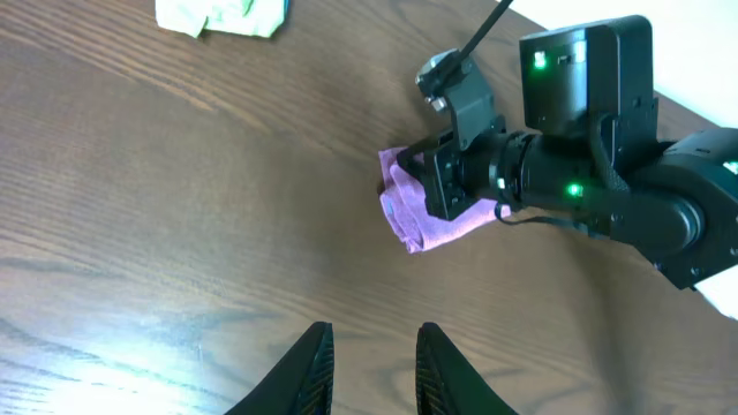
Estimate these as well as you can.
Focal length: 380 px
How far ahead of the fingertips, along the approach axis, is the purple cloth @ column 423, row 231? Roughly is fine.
~11 inches
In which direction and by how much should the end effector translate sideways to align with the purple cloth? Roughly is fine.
Right: 2 inches
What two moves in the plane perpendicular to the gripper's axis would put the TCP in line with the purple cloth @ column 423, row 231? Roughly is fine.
Right: 2 inches and down: 5 inches
